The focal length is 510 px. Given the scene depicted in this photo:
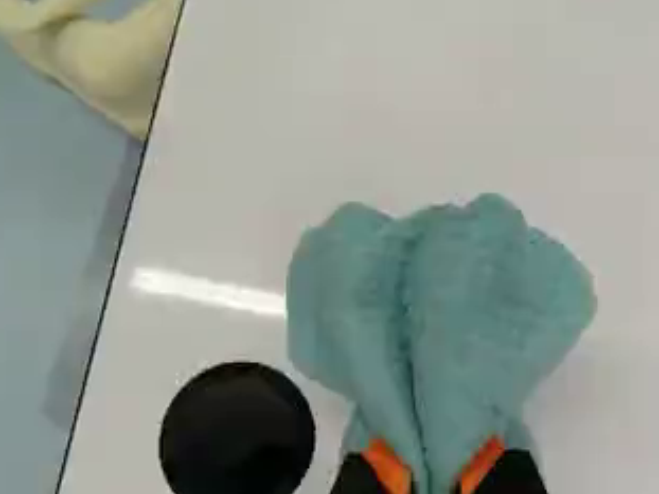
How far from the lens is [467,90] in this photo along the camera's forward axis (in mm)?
344

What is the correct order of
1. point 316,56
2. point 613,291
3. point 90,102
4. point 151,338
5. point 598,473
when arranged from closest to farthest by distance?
point 598,473 < point 613,291 < point 151,338 < point 316,56 < point 90,102

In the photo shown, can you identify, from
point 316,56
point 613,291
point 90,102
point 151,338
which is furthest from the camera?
point 90,102

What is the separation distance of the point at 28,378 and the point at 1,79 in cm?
73.8

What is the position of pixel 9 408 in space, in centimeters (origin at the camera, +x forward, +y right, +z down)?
(116.2, -66.7, 34.7)

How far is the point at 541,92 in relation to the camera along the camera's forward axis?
1.095ft

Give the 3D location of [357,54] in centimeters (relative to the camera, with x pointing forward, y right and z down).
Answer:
(36.7, 2.1, -12.4)

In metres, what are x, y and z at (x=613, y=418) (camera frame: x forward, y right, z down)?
(0.249, 0.158, 0.094)

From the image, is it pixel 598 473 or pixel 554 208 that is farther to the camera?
pixel 554 208

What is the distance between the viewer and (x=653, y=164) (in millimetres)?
302

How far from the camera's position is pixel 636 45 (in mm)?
334

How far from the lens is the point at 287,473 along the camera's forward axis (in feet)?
0.898

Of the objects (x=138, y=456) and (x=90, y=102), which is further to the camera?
(x=90, y=102)

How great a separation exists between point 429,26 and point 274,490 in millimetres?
311

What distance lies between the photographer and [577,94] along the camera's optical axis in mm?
329

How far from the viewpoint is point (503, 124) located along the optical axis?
330mm

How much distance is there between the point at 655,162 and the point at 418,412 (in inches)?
9.95

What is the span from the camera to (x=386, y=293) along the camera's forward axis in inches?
7.45

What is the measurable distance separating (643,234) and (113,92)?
106.3 centimetres

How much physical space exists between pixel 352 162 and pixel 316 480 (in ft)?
0.640

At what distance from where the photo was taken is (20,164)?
136.7 centimetres

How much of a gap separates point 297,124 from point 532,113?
151mm
